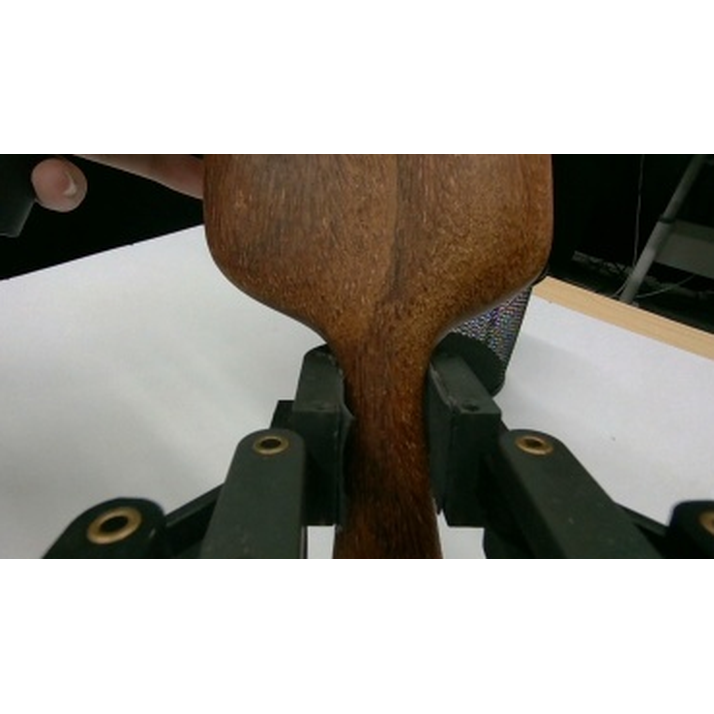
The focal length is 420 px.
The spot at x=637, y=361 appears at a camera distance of 354 millimeters.
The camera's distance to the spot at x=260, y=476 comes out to 61 millimeters.
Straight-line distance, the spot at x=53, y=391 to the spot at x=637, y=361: 453 millimeters.
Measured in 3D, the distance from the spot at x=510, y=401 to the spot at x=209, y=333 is 247 millimeters.
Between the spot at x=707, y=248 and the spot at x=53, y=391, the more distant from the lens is the spot at x=707, y=248.
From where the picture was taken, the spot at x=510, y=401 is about 310 millimeters away.
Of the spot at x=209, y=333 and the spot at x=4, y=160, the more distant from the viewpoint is the spot at x=209, y=333.
